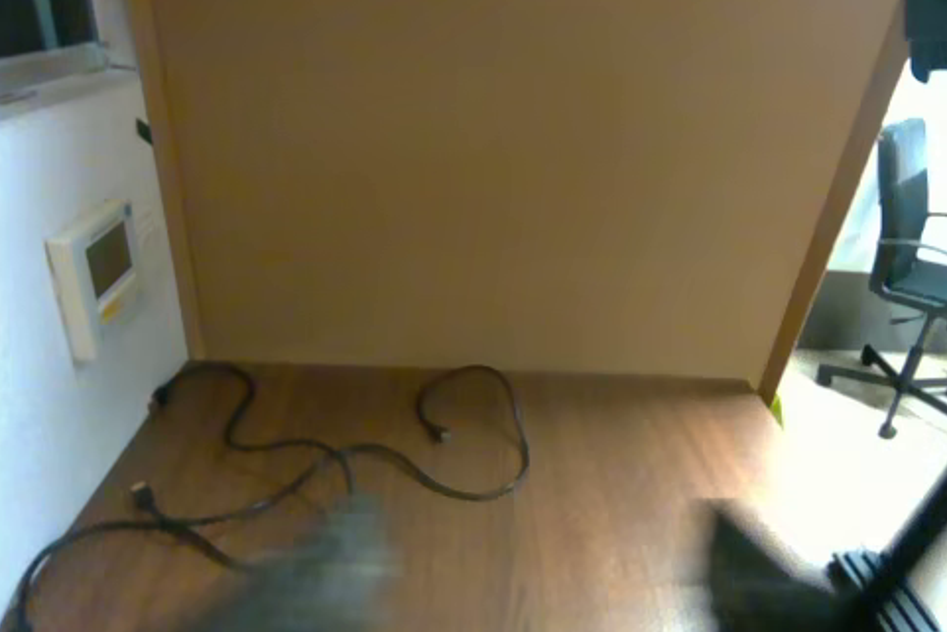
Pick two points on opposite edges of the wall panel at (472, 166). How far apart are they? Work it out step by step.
True size ≈ 84.1 cm
Edge pixels: (162, 166), (837, 166)
Size in pixels = 837 - 162 = 675 px
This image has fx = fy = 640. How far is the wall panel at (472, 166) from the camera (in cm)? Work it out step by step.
Depth = focal length · true size / size in pixels = 640 · 84.1 / 675 = 79.7 cm
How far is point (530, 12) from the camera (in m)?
0.72
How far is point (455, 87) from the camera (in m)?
0.75
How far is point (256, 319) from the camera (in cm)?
86.4
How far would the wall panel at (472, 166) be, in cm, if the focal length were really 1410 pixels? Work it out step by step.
Depth = focal length · true size / size in pixels = 1410 · 84.1 / 675 = 175.7 cm
